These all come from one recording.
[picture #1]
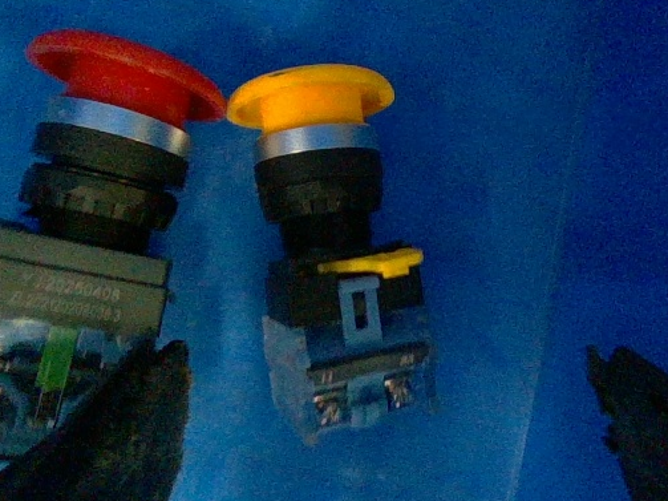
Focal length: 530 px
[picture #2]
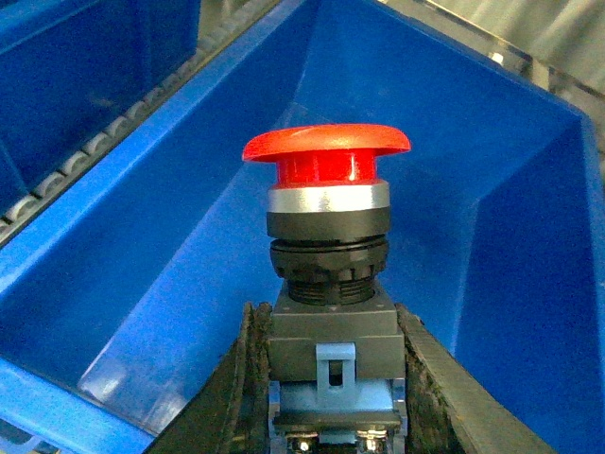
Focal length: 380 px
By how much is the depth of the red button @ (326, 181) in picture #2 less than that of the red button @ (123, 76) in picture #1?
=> 28mm
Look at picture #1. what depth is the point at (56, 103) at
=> approx. 112mm
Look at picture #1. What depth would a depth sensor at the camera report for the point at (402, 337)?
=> approx. 128mm
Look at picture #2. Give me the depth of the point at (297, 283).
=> approx. 90mm
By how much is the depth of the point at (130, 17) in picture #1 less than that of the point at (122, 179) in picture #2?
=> 65mm
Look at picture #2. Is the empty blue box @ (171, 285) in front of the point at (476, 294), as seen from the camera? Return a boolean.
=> true
